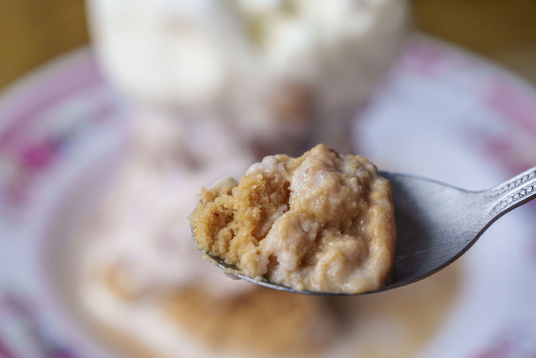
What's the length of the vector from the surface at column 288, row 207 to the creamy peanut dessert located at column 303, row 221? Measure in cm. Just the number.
0.6
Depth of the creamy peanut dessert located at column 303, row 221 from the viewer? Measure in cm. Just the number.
16.6
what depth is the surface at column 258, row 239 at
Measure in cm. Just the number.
16.8
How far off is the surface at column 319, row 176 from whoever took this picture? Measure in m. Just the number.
0.168
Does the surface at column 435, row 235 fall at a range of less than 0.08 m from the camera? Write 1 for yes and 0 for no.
0
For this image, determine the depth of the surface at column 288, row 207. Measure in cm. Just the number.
17.0
